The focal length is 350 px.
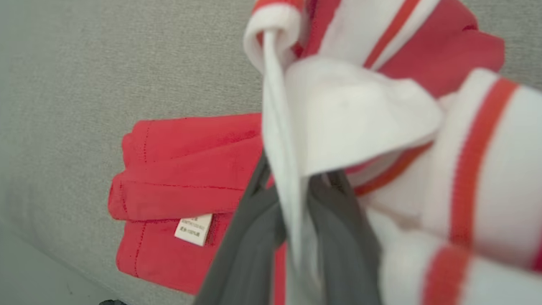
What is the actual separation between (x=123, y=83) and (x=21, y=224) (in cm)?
20.4

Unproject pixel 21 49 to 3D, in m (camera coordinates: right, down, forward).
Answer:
(-0.320, -0.133, 0.448)

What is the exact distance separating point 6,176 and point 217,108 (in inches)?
12.04

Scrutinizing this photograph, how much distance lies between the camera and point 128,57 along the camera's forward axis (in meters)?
0.34

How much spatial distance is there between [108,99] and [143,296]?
0.587ft

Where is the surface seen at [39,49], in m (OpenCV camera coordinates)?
(-0.283, -0.126, 0.426)

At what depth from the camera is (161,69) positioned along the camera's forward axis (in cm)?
31.3

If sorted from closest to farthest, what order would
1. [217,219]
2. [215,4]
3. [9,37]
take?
1. [217,219]
2. [215,4]
3. [9,37]

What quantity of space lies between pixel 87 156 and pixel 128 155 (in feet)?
0.24

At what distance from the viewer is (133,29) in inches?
13.56

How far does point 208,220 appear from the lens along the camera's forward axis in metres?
0.25

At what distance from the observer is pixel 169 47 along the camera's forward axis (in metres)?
0.31

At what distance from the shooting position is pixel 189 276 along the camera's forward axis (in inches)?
10.61

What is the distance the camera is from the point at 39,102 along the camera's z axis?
1.318 ft

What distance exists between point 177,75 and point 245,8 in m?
0.08

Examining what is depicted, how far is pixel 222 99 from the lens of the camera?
27.6cm

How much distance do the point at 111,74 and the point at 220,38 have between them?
12.8cm

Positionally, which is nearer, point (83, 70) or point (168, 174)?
point (168, 174)

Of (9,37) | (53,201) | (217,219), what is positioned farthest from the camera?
(9,37)

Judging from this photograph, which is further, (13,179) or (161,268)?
(13,179)

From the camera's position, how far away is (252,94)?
264mm

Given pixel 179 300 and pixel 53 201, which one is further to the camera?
pixel 53 201

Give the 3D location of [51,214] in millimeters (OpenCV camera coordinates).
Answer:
(-221, 62, 370)
